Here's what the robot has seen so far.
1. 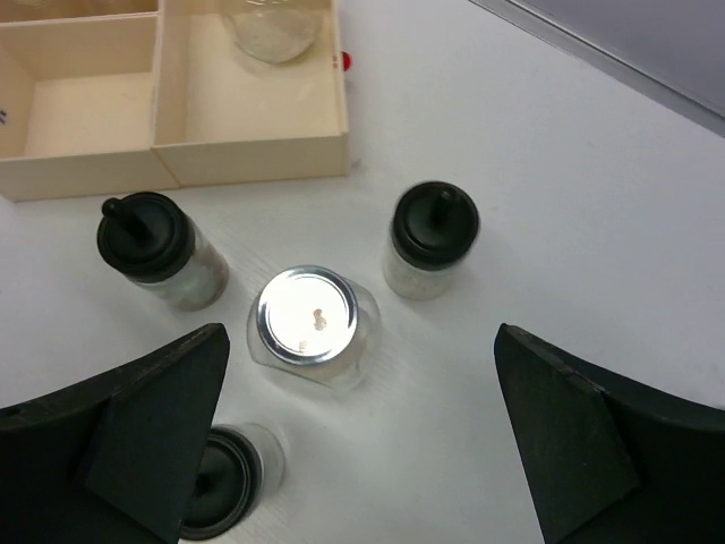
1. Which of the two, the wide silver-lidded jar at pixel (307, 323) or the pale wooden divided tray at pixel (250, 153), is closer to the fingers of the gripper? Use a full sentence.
If you compare the wide silver-lidded jar at pixel (307, 323) and the pale wooden divided tray at pixel (250, 153), the one nearest the gripper jaws is the wide silver-lidded jar.
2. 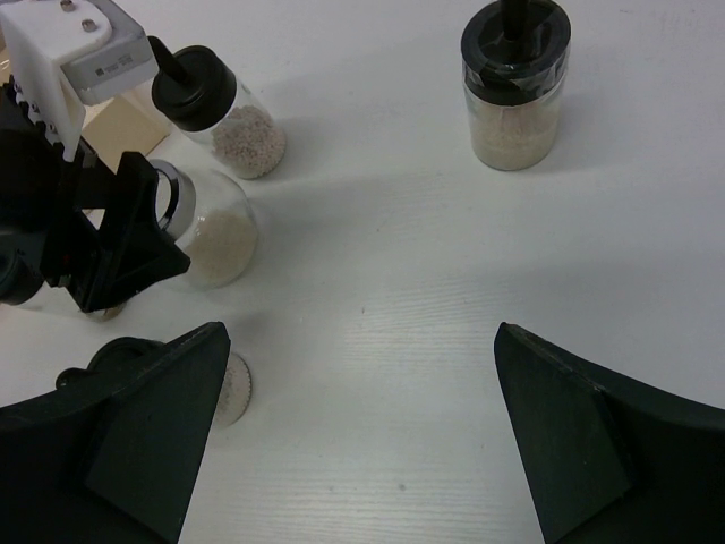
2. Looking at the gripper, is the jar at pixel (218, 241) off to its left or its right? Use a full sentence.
To bring the tool in line with the jar at pixel (218, 241), nudge it left.
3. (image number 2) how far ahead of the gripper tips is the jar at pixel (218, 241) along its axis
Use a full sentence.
In the gripper's forward direction, the gap from the tips to the jar at pixel (218, 241) measures 16.4 cm.
